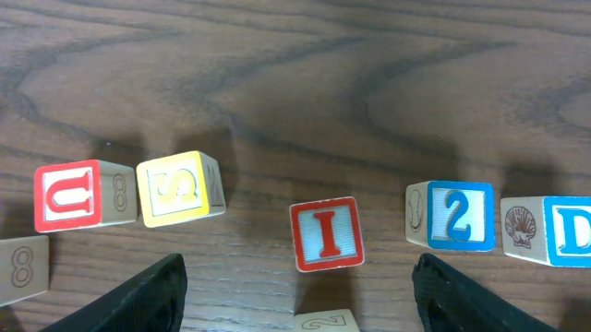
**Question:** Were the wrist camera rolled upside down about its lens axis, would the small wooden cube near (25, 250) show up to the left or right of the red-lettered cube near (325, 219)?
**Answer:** right

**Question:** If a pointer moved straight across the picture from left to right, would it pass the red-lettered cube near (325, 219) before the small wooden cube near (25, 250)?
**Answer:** no

